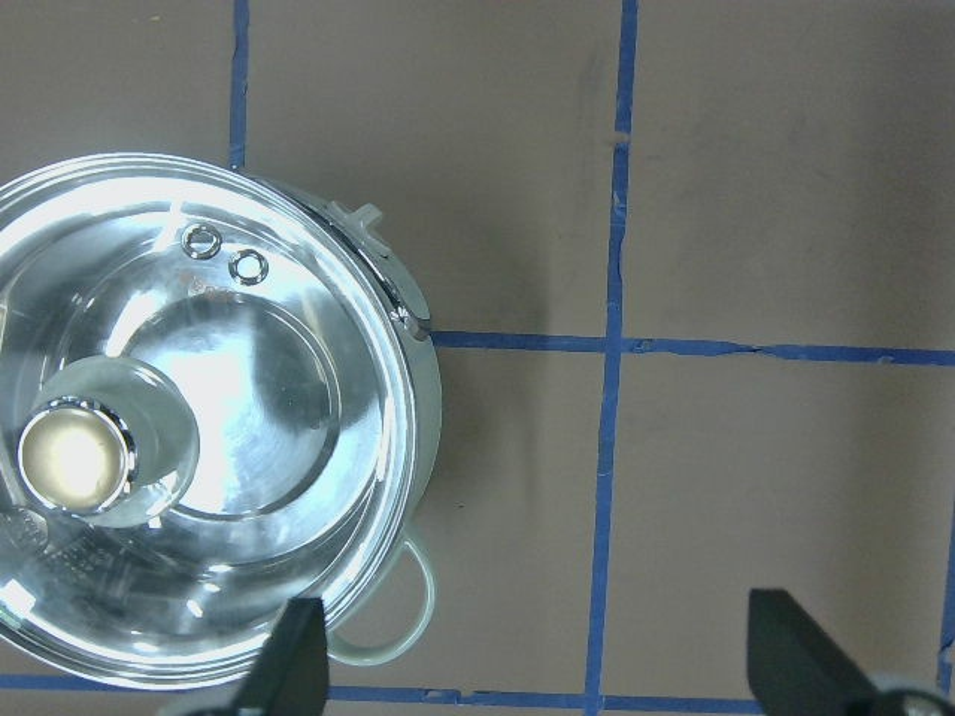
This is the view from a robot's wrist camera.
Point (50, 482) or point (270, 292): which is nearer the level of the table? point (270, 292)
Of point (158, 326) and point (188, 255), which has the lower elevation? point (158, 326)
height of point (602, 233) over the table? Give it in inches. 0.0 in
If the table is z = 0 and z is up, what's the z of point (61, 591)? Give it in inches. 4.5 in
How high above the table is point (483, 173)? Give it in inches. 0.0 in
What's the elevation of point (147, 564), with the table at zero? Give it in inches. 2.8 in
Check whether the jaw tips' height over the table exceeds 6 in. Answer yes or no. yes
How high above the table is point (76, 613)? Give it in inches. 4.6 in
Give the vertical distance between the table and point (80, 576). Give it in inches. 3.9 in
